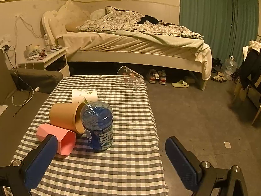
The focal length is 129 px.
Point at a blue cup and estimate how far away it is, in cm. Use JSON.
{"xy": [98, 125], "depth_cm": 25.6}
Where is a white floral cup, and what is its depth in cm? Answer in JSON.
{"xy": [85, 95], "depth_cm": 39.9}
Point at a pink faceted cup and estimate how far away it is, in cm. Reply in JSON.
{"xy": [67, 140], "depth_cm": 29.6}
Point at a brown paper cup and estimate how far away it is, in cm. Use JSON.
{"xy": [67, 117], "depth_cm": 30.5}
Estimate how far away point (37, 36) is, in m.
1.264
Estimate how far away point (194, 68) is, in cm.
129.6
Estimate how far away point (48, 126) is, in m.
0.300
